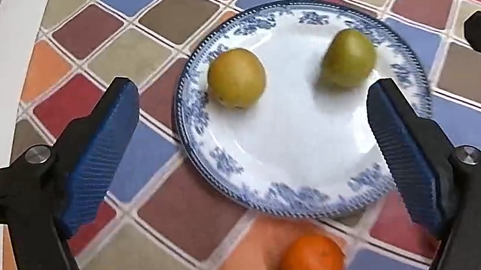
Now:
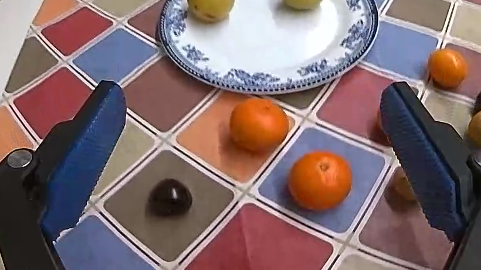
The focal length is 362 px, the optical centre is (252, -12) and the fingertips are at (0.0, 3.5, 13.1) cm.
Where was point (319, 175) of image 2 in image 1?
out of view
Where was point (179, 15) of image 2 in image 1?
[199, 100]
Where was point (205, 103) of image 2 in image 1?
[244, 226]
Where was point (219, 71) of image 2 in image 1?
[258, 188]
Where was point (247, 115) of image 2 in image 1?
[297, 250]
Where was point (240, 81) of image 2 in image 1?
[284, 202]
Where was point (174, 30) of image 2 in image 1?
[196, 126]
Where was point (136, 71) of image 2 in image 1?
[156, 179]
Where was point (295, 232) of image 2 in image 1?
out of view
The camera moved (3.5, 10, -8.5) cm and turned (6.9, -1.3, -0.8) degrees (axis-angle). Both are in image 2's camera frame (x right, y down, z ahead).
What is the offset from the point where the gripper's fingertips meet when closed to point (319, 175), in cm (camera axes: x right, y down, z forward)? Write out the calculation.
In image 1: out of view, so can't triangulate
Depth by eye ~ 19.2 cm
Right of the camera ~ 4.0 cm
Down from the camera ~ 11.1 cm
Offset = (right, down, depth) - fingertips = (4.0, 11.1, 19.2) - (0.0, 3.5, 13.1) = (4.0, 7.6, 6.1) cm
Between the fingers? no
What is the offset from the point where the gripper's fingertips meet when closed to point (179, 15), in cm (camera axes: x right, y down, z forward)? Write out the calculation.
In image 1: (199, 100)
Lens distortion: small
Without the rotation = (199, 100) rotated by (-6.9, 1.3, 0.8) degrees = (203, 149)
Parallax in y = 149 - 15 = 134 px
Pixels from centre = 149 - (-12) = 161 px
Depth = (focal length * move down - pixels from centre * move ahead) / parallax = (362 * 10 - 161 * (-8.5)) / 134 = (3620 - (-1368.5)) / 134 = 4988.5 / 134 = 37.2 cm
Right of the camera ~ -7.7 cm
Down from the camera ~ 2.8 cm
Offset = (right, down, depth) - fingertips = (-7.7, 2.8, 37.2) - (0.0, 3.5, 13.1) = (-7.7, -0.7, 24.1) cm
Between the fingers? no
